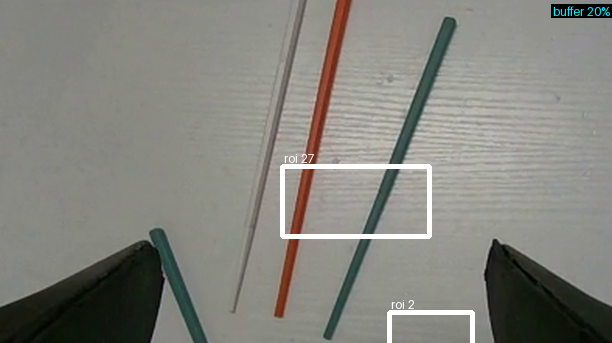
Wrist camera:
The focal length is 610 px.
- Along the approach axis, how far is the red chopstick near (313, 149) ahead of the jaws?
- 15.3 cm.
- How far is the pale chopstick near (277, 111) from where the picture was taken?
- 35.1 cm.
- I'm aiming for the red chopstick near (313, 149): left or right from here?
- Left.
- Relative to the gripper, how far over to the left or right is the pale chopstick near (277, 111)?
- Left by 3.6 cm.
